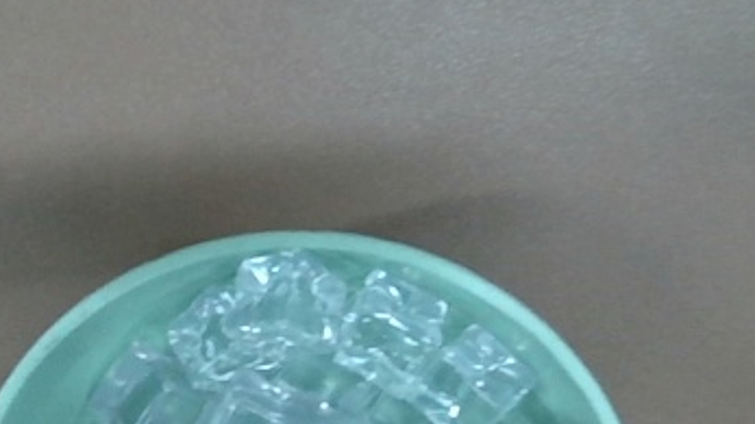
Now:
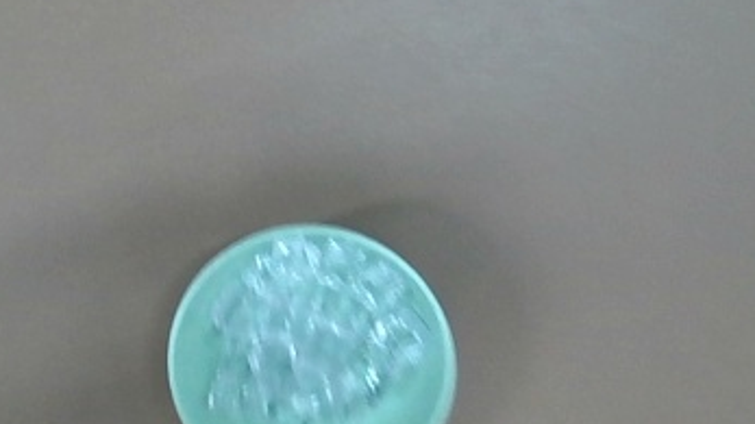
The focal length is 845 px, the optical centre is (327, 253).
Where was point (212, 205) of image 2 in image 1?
[116, 166]
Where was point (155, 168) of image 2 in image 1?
[4, 76]
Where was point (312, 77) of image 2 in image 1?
out of view
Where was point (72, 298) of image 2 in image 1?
out of view
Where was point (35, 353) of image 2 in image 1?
out of view
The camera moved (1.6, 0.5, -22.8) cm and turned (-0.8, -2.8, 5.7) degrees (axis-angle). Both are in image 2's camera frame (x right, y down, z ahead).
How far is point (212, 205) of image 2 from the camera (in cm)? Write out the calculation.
In image 1: (116, 166)
Lens distortion: small
Corrected for the turn = (116, 166) rotated by (0.8, 2.8, -5.7) degrees = (151, 174)
Shift in x = 151 - 212 = -61 px
Pixels from centre = 151 - 327 = -176 px
Depth = (focal length * move right - pixels from centre * move ahead) / shift = (845 * 1.6 - (-176) * (-22.8)) / (-61) = (1352 - 4012.8) / (-61) = -2660.8 / (-61) = 43.6 cm
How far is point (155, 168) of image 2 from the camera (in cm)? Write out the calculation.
In image 1: (4, 76)
Lens distortion: small
Corrected for the turn = (4, 76) rotated by (0.8, 2.8, -5.7) degrees = (33, 97)
Shift in x = 33 - 155 = -122 px
Pixels from centre = 33 - 327 = -294 px
Depth = (focal length * move right - pixels from centre * move ahead) / shift = (845 * 1.6 - (-294) * (-22.8)) / (-122) = (1352 - 6703.2) / (-122) = -5351.2 / (-122) = 43.9 cm
